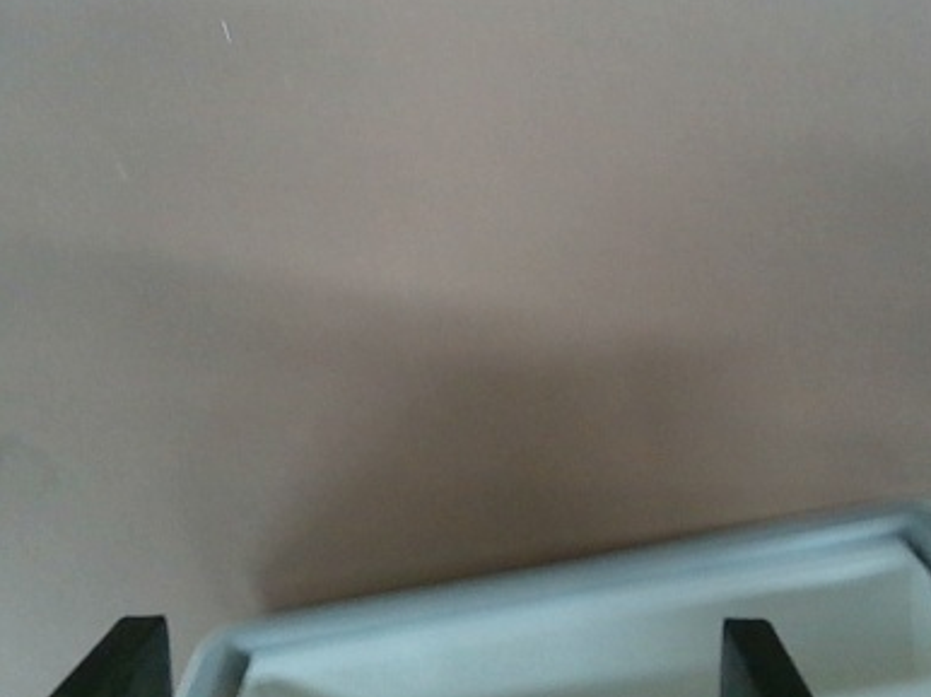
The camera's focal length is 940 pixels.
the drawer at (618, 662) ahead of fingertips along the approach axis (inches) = 7.1
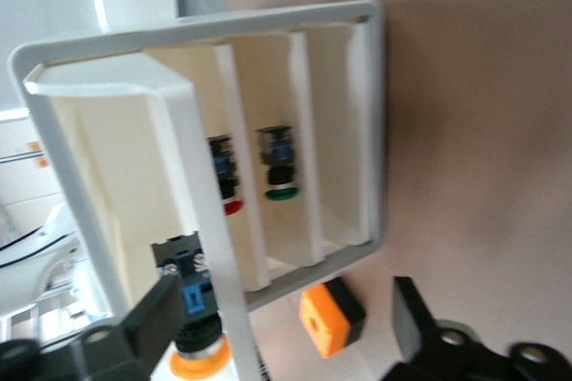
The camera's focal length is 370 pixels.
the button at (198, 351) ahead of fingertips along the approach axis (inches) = 1.7
